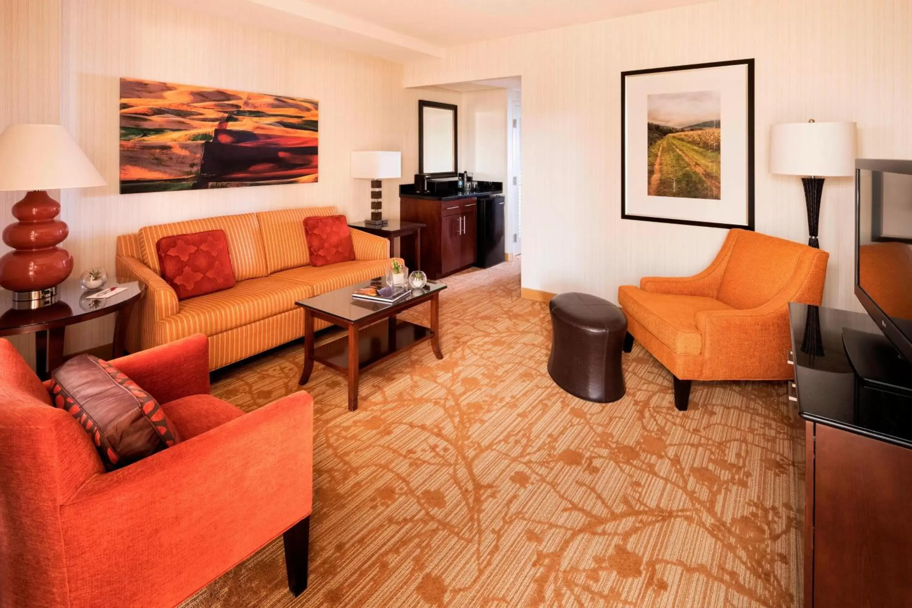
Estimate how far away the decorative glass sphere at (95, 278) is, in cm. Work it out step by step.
Edge pixels: (80, 278), (107, 278)
Real size ≈ 16.2 cm
Size in the image = 107 − 80 = 27 px
Focal length ≈ 500 px
Depth = focal length × real size / size in the image = 500 × 16.2 / 27 = 300.0 cm
